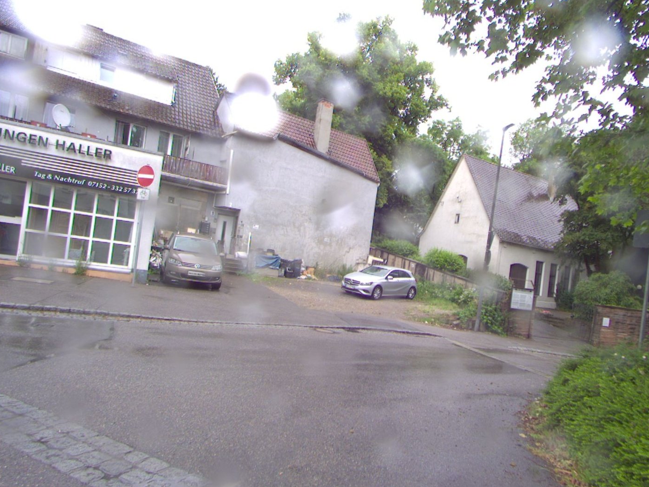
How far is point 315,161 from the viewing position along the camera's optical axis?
27.2m

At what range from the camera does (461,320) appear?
58.2 feet

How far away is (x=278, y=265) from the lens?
23.6 metres

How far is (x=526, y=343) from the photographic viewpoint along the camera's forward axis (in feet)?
54.3

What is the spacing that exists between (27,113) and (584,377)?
81.5 ft

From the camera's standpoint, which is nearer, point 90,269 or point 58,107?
point 90,269

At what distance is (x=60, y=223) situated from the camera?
46.4 ft

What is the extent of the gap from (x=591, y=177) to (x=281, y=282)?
16818 millimetres

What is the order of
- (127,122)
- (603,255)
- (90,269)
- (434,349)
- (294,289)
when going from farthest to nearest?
(603,255) > (127,122) > (294,289) > (90,269) > (434,349)

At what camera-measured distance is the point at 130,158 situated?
14.4 metres

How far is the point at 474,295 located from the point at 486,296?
52 centimetres

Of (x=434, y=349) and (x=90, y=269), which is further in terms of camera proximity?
(x=90, y=269)

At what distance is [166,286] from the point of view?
1510cm

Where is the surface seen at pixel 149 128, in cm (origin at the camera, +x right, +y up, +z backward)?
(-880, 557, -2453)

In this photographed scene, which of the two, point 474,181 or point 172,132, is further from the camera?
point 474,181

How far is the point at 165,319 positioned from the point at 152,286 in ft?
19.2

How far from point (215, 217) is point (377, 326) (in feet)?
48.7

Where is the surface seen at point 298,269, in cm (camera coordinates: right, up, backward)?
(-139, -144, -2610)

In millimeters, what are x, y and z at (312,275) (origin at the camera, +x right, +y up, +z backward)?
(-623, -1793, -26146)

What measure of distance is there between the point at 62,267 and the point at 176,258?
3.06m

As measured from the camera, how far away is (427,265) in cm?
2554

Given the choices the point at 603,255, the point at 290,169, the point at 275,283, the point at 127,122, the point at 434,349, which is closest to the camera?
the point at 434,349

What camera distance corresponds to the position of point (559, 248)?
28043 millimetres
